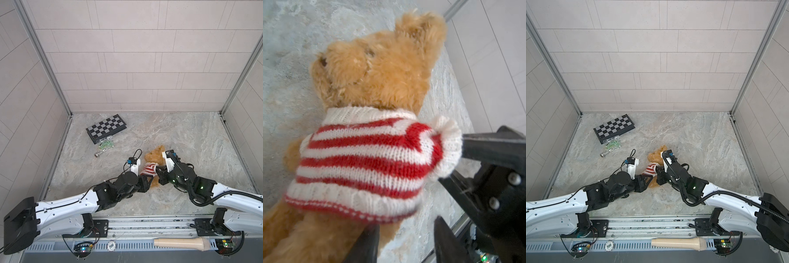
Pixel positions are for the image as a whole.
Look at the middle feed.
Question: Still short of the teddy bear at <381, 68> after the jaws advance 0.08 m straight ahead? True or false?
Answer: false

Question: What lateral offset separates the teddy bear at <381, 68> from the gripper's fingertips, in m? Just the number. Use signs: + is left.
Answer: 0.018

